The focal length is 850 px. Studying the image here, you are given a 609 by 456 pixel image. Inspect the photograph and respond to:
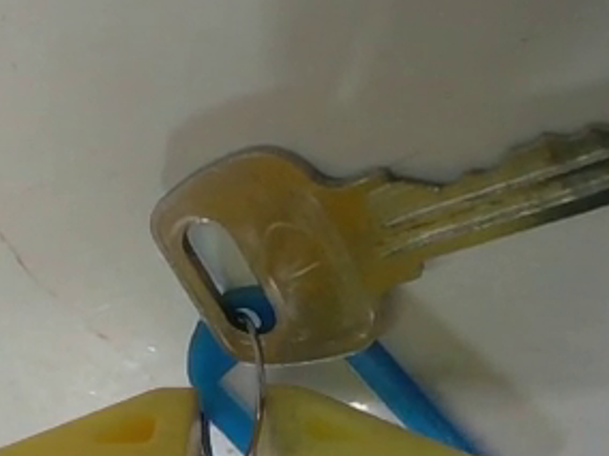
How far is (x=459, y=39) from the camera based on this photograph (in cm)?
7.2

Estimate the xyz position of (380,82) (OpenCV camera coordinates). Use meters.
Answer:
(0.007, -0.013, 0.076)

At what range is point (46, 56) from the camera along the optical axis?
8.1cm

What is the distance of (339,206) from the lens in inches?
3.28

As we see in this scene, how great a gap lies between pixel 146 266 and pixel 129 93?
0.023m

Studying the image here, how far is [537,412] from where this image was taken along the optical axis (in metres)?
0.099

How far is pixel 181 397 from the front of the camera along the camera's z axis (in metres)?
0.089

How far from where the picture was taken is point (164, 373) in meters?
0.108

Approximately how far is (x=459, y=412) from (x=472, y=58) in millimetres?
45

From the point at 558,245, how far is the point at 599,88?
1.7cm

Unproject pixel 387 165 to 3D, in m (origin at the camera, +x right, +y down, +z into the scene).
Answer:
(0.008, -0.006, 0.082)

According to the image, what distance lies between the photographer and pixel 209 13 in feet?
0.245

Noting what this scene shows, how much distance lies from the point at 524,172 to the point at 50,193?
5.0 cm

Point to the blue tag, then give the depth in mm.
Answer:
(406, 386), 99 mm

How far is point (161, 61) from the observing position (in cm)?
7.9
